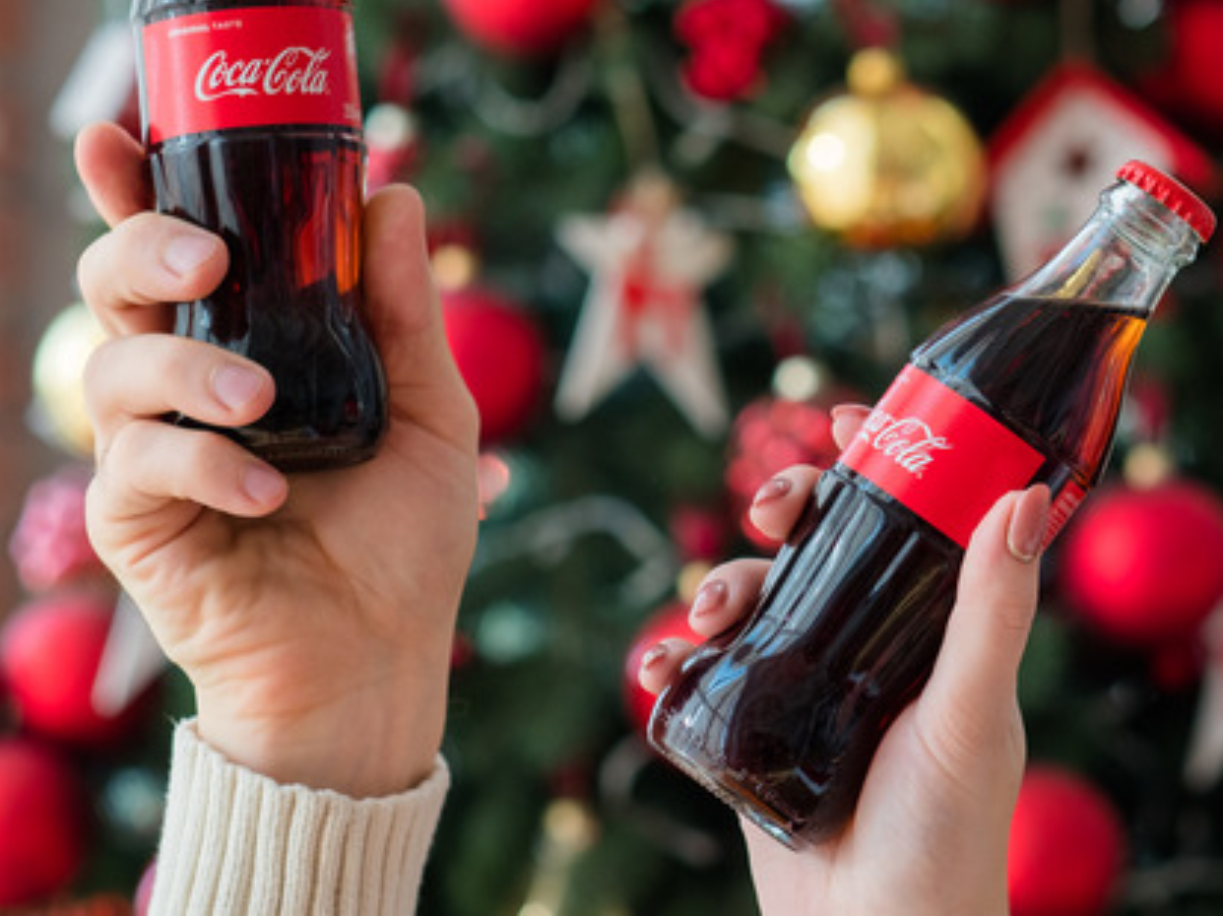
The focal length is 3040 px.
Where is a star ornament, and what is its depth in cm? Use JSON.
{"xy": [645, 305], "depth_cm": 113.1}
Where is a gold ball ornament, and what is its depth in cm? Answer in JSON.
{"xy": [887, 161], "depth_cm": 108.6}
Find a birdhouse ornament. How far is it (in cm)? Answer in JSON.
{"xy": [1073, 158], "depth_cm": 114.1}
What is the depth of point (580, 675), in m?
1.124
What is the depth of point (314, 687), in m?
0.821
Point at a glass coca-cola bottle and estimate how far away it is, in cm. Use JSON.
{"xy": [255, 107], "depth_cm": 77.2}
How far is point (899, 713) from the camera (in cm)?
78.4
